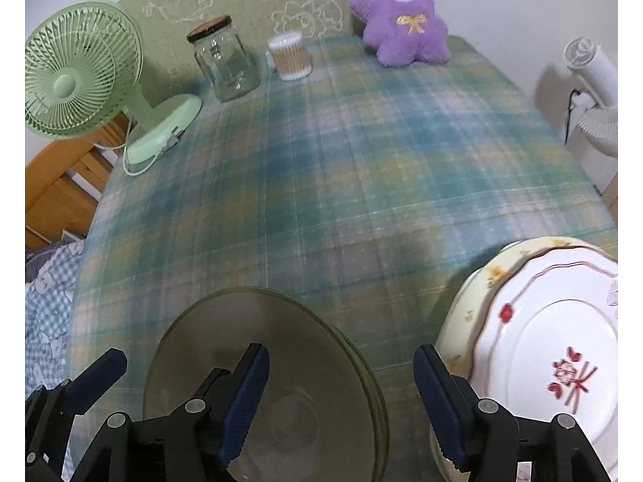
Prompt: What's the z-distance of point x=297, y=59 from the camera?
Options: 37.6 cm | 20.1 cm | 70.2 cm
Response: 37.6 cm

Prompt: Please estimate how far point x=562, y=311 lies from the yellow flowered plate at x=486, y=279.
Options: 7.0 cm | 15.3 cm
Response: 7.0 cm

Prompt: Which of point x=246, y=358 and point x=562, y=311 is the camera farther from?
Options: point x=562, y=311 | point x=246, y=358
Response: point x=562, y=311

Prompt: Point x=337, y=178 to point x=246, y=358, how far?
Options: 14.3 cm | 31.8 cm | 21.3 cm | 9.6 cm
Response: 21.3 cm

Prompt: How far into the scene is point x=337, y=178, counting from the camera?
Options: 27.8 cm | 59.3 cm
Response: 27.8 cm

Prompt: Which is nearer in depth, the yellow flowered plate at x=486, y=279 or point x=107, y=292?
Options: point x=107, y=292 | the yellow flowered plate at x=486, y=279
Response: the yellow flowered plate at x=486, y=279

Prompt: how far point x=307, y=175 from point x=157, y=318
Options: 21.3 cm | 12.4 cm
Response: 21.3 cm

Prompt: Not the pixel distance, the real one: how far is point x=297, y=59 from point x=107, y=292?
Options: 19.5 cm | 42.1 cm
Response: 42.1 cm

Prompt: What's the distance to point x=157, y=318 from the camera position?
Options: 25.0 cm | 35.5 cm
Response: 25.0 cm

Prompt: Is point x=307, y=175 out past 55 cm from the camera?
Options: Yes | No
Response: No

